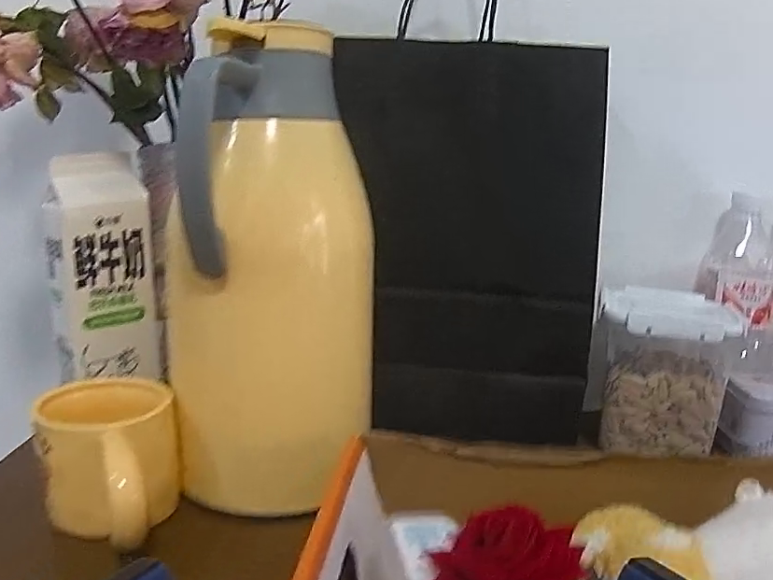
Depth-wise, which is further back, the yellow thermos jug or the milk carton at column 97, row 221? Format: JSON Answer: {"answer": "milk carton"}
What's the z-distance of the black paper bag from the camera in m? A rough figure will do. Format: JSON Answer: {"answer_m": 0.50}
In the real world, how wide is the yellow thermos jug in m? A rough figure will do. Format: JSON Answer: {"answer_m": 0.13}
